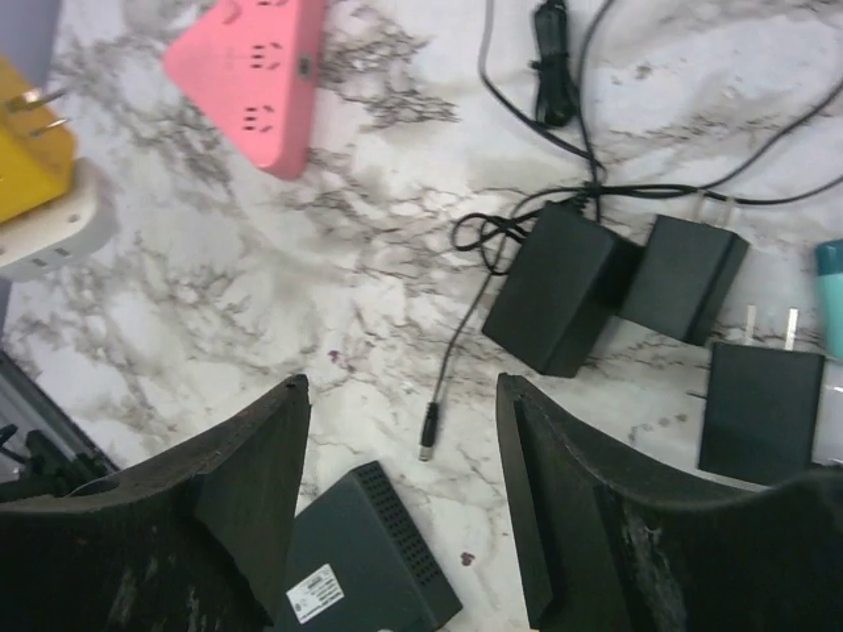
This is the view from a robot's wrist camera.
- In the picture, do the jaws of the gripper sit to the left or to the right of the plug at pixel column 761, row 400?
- Left.
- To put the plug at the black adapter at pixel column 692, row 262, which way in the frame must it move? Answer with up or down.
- Up.
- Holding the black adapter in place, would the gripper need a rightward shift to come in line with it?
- Yes.
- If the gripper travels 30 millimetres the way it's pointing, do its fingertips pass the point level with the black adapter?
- No.
